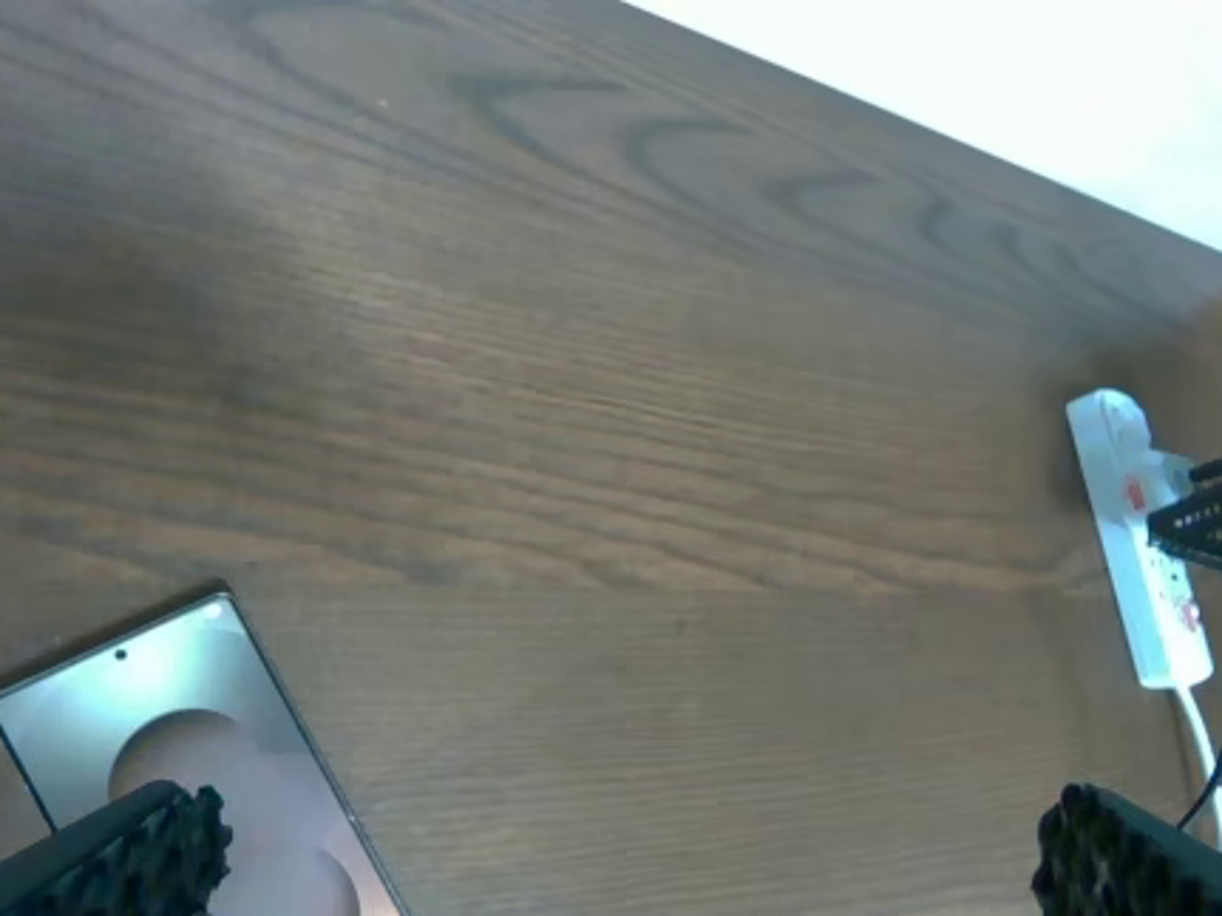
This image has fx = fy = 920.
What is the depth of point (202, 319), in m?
0.348
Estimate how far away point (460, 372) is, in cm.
40.2
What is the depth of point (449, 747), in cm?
35.0
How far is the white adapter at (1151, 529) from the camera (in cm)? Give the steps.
Physical size ≈ 20.3 cm
Opposite edges: (1115, 392), (1193, 685)
Size in the image = √((1193 - 1115)² + (685 - 392)²) = 303 px
Depth = focal length × physical size / size in the image = 920 × 20.3 / 303 = 61.6 cm
